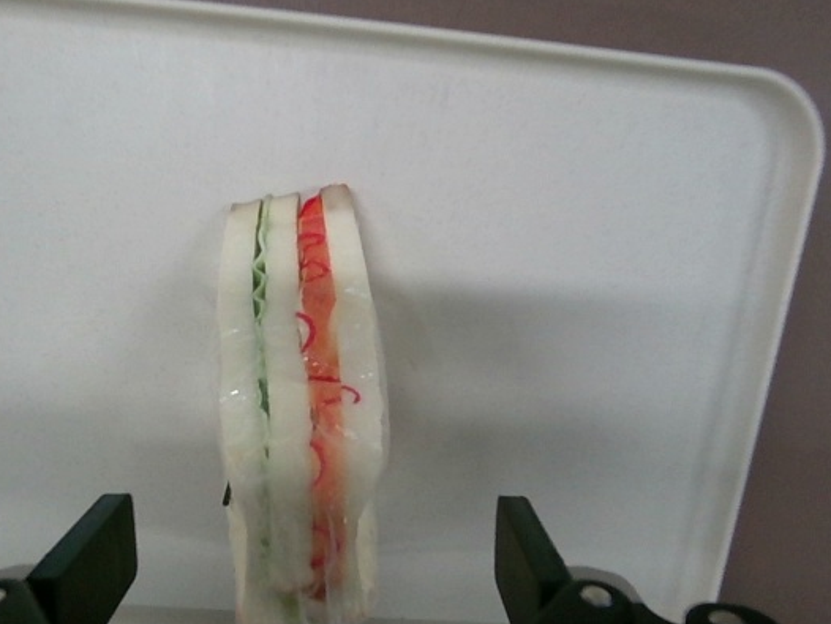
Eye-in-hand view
> Would moving the gripper 1 inch in its pointing direction leave it still before the cream tray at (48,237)?
a: No b: Yes
b: Yes
> How far apart are the fingertips and the sandwich?
a: 2.0 inches b: 1.0 inches
b: 1.0 inches
> Shift needed to aim at the cream tray, excluding any forward motion?
a: left by 4.3 inches, up by 2.6 inches b: right by 4.3 inches, up by 2.6 inches c: left by 4.3 inches, down by 2.6 inches d: right by 4.3 inches, down by 2.6 inches
a: left by 4.3 inches, up by 2.6 inches
